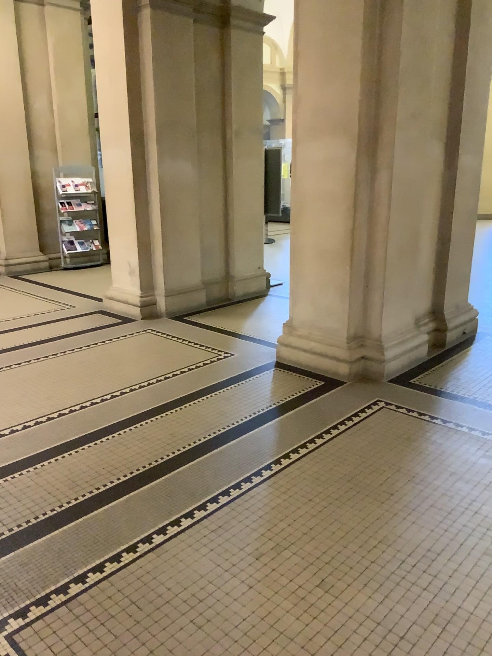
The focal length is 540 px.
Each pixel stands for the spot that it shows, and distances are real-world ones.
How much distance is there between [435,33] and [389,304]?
6.46 feet

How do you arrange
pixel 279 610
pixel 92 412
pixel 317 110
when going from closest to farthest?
pixel 279 610 < pixel 92 412 < pixel 317 110

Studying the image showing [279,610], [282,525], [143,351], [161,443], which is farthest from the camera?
[143,351]

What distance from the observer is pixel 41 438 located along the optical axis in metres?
3.22

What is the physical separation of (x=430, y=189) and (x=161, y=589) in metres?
3.43

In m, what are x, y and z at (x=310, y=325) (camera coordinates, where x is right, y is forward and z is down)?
(0.52, 4.32, 0.04)

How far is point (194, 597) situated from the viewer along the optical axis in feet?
6.60

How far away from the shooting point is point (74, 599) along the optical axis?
2.01 meters

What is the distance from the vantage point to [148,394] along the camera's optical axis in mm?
3865

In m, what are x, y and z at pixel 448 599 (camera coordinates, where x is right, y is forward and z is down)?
(0.75, 2.00, 1.03)

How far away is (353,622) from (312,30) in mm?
3510

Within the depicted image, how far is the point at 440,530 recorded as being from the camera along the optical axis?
2.38m

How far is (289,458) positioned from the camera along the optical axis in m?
2.99

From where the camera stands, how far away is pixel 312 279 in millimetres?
4227

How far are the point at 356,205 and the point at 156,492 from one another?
2.46m

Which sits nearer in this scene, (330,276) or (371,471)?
(371,471)

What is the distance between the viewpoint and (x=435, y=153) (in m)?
4.16

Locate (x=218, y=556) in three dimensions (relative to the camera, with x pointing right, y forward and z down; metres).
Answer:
(-0.11, 2.23, 0.96)

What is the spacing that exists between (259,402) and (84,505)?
1480mm

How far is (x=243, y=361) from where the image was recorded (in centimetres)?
453

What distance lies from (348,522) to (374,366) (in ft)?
6.13

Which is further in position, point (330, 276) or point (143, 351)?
point (143, 351)

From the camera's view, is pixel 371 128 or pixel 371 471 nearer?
pixel 371 471
